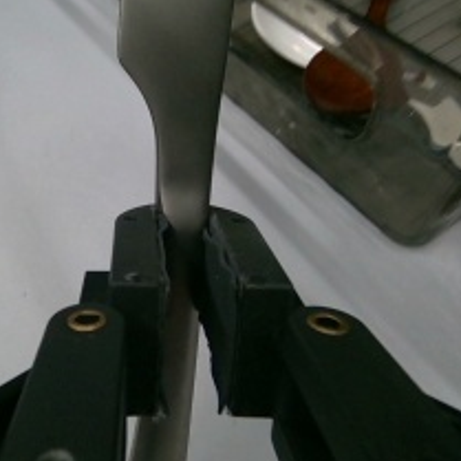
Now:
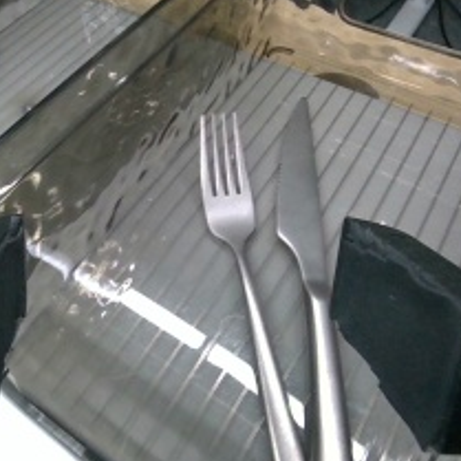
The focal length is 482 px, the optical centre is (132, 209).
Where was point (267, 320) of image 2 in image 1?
out of view
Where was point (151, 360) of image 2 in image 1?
out of view
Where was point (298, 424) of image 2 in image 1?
out of view
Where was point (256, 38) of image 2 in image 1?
out of view
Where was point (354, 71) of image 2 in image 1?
out of view
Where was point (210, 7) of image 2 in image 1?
out of view
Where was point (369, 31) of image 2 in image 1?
out of view
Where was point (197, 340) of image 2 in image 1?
out of view
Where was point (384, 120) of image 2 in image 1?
out of view
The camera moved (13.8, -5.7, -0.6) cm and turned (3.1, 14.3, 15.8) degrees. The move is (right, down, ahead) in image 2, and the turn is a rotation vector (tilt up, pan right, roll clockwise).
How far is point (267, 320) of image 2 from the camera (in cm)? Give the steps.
Same point in image 1: out of view, so can't triangulate
Depth ≈ 20.2 cm
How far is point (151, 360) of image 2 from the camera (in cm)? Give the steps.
Same point in image 1: out of view, so can't triangulate
Depth ≈ 19.7 cm
